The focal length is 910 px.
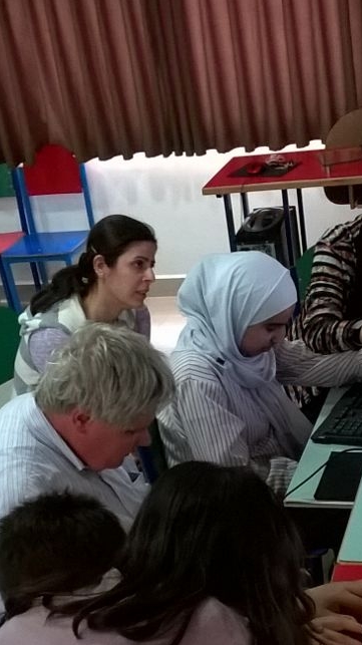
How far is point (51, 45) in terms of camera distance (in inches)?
189

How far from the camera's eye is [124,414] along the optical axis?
5.14ft

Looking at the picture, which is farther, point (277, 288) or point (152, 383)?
point (277, 288)

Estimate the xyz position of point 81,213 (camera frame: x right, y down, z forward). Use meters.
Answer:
(-0.54, -0.59, 5.14)

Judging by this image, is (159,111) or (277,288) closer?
(277,288)

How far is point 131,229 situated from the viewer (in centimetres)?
267

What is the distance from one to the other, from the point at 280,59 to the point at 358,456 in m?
3.04

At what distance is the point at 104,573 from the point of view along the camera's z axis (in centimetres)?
116

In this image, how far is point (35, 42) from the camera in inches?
190

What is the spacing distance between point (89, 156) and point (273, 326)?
3003 mm

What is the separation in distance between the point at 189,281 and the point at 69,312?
50cm

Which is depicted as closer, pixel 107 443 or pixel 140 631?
pixel 140 631

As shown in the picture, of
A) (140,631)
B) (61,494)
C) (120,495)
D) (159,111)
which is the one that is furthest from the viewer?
(159,111)

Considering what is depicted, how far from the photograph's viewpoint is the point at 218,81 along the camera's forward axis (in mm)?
4594

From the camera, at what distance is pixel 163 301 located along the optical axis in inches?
204

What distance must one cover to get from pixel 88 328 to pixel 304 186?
2656 mm

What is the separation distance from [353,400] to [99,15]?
3.10 meters

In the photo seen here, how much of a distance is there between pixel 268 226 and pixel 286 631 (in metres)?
3.42

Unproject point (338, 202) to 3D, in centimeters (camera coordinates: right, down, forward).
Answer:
(77, -58, 452)

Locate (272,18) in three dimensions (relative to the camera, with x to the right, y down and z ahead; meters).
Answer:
(0.43, -1.41, 4.45)

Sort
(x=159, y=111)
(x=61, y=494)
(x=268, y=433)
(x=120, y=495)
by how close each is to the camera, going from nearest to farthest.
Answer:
1. (x=61, y=494)
2. (x=120, y=495)
3. (x=268, y=433)
4. (x=159, y=111)

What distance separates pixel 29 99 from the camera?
16.2ft

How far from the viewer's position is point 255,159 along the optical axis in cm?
455
